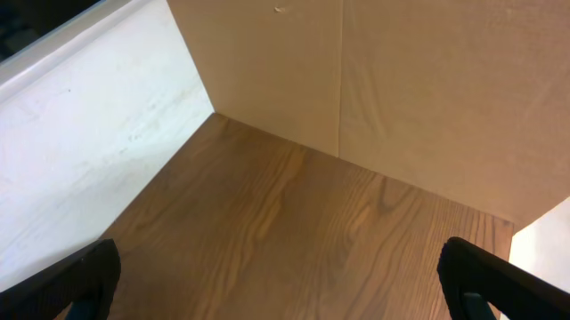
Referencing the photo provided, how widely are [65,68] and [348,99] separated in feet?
1.697

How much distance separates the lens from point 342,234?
2.038 ft

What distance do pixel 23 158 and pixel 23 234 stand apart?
15.7 cm

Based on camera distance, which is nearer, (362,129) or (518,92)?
(518,92)

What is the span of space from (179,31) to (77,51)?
9.44 inches

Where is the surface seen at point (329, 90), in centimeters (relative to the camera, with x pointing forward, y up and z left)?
(56.7, 13.4, -9.3)

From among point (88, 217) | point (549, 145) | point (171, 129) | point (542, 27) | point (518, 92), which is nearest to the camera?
point (542, 27)

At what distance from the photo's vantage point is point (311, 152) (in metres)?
0.758

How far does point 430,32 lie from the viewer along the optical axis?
38.6cm

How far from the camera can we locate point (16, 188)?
0.508 meters

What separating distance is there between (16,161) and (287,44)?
51.7 centimetres

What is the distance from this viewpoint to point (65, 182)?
0.580 meters

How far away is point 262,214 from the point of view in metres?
0.673

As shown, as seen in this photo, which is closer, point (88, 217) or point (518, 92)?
point (518, 92)

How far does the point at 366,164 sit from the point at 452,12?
391 mm

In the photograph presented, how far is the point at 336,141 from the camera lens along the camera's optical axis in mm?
686

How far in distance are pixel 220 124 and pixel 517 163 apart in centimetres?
70.2

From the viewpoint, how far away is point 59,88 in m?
0.509

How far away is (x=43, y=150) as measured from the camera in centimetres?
52.4

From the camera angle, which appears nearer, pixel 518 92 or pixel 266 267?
pixel 518 92

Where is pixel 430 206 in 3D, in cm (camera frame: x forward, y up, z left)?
(63.1, -10.6, -32.6)

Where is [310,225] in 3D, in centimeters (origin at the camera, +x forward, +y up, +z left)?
(64.3, -14.9, -6.2)

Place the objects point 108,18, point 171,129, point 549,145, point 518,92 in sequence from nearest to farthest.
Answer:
1. point 518,92
2. point 549,145
3. point 108,18
4. point 171,129
